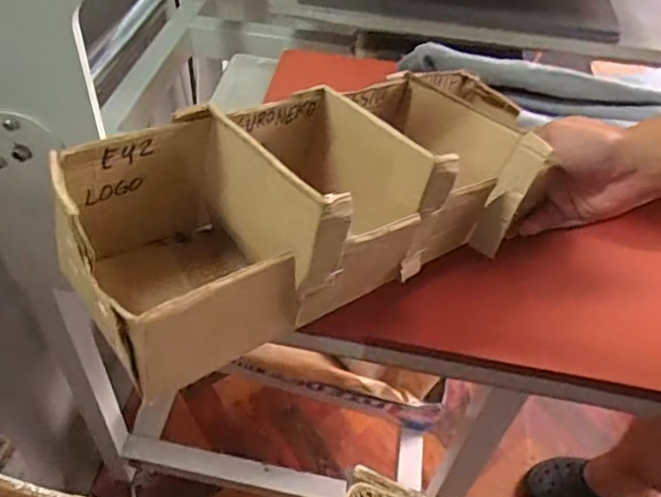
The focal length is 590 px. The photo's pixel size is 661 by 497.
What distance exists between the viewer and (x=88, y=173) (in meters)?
0.31

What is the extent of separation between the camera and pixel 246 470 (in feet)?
3.37

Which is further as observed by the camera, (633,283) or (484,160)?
(633,283)

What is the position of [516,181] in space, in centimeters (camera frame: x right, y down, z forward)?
(13.1, -4.8, 42.8)

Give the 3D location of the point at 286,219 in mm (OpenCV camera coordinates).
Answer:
(-24, -16, 319)

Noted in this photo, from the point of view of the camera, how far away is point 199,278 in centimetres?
36.8

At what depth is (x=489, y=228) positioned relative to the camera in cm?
44.4

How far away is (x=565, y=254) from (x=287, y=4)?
55.2 cm

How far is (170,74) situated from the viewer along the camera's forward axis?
96.8 centimetres

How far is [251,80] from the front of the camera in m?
0.71

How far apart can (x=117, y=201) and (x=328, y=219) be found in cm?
12.9

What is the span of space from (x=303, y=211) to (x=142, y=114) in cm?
71.2

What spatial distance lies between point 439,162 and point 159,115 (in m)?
0.73

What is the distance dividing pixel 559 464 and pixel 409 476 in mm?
365

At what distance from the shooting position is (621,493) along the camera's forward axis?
1.12m

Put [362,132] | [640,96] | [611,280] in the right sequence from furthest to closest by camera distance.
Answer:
[640,96] > [611,280] > [362,132]

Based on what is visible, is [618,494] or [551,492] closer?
[618,494]

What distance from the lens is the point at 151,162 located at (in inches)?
13.24

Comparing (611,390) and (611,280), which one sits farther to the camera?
(611,280)

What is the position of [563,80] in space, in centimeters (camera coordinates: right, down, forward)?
(22.8, -16.6, 59.0)

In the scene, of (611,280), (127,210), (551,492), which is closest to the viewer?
(127,210)

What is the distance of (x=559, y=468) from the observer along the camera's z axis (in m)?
1.25

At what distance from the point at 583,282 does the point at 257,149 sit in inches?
12.99
